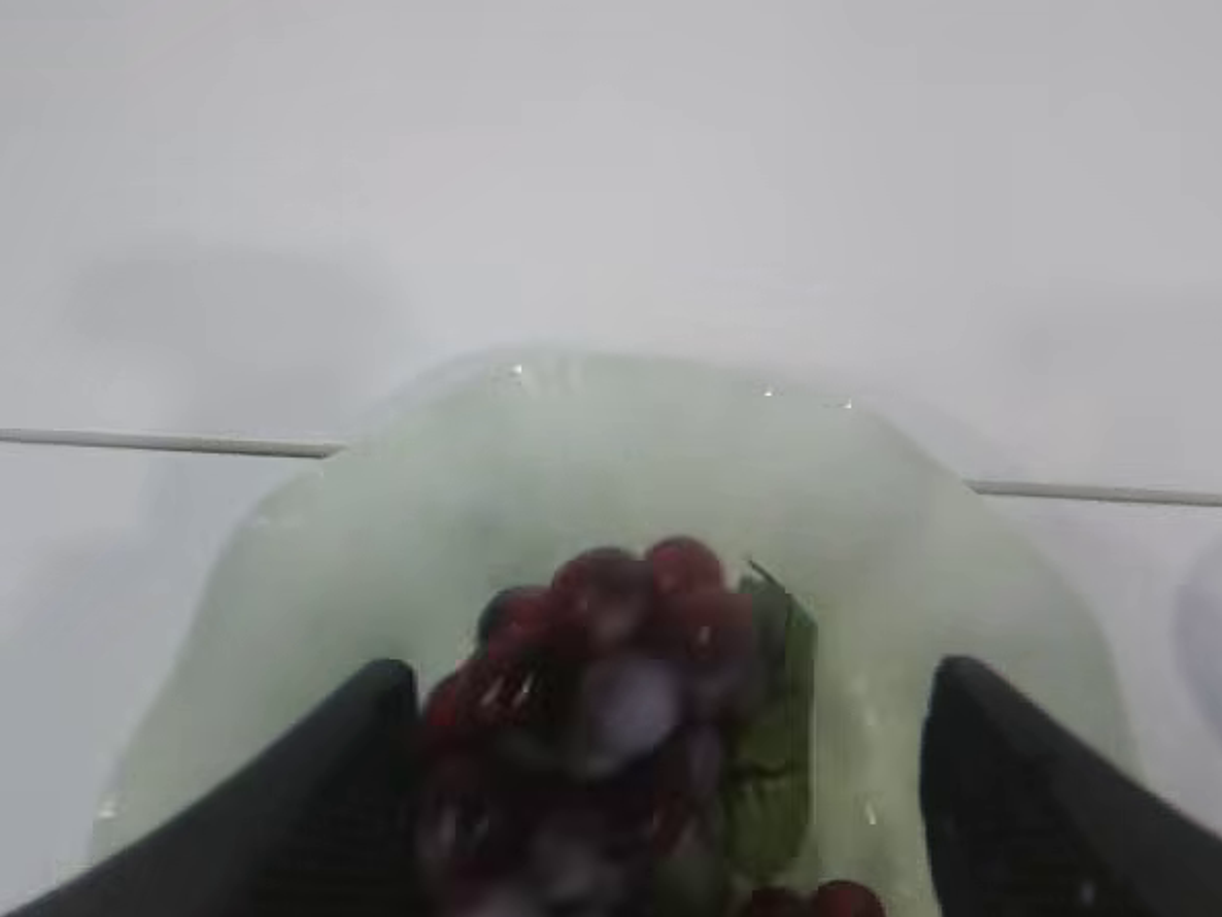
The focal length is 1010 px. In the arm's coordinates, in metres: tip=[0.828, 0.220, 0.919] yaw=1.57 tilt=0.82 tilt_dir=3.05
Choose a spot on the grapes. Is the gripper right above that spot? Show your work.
Grapes: pixel (613, 699)
Where the gripper would land: (623, 811)
Error right in the picture ≈ -0.004 m
Error up in the picture ≈ 0.016 m
Picture right, in the arm's axes = (cos(yaw), sin(yaw)) = (cos(1.57), sin(1.57)) = (0.001, 1.000)
Picture up, in the arm's axes = (-sin(yaw), cos(yaw)) = (-1.000, 0.001)
Move = error right × picture right + error up × picture up = -0.004 × (0.001, 1.000) + 0.016 × (-1.000, 0.001) = (-0.016, -0.004) m
Goal = tip + move = (0.828, 0.220) + (-0.016, -0.004) = (0.812, 0.216) m
Length of the move = √((-0.016)² + (-0.004)²) = 0.016 m
Lined up (within 0.02 m)? 0.016 < 0.02, so yes
